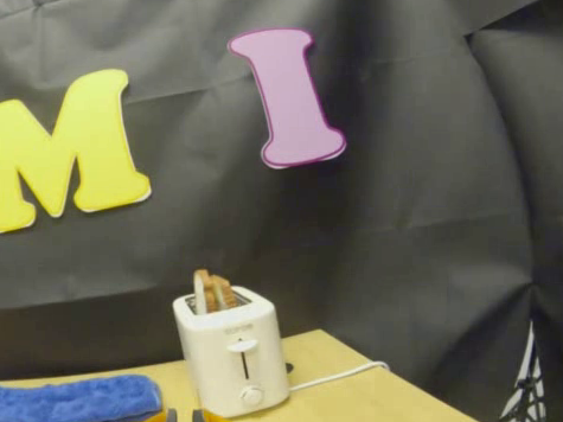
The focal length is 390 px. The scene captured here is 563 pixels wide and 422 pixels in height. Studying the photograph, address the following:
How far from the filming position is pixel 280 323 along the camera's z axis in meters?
0.78

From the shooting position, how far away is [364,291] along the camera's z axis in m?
0.80

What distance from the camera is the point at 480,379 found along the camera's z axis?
0.79m

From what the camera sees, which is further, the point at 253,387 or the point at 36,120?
the point at 36,120

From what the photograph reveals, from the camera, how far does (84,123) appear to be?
2.383ft

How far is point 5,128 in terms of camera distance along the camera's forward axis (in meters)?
0.70

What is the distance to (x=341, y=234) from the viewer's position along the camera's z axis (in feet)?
2.61

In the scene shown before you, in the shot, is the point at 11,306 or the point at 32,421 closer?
the point at 32,421

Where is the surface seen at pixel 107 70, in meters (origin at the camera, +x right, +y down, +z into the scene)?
(-0.352, -0.366, 0.749)

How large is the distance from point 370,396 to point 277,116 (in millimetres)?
595

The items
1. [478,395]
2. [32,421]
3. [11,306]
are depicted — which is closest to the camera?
[32,421]

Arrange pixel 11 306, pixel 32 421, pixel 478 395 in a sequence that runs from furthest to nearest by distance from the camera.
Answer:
pixel 478 395 → pixel 11 306 → pixel 32 421

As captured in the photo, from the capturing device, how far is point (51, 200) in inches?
27.58

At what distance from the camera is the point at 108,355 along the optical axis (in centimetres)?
70.8

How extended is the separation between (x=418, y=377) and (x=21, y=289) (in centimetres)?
92.0

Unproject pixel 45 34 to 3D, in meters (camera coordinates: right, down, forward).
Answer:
(-0.525, -0.527, 0.746)

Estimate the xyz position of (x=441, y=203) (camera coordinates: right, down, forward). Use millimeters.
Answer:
(350, -31, 802)

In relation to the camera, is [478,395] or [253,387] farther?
[478,395]

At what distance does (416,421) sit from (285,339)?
40.8cm

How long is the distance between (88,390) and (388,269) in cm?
65.4

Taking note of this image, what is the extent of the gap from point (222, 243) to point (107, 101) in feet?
1.37

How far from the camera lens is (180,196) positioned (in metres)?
0.74

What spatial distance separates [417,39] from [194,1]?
0.52m
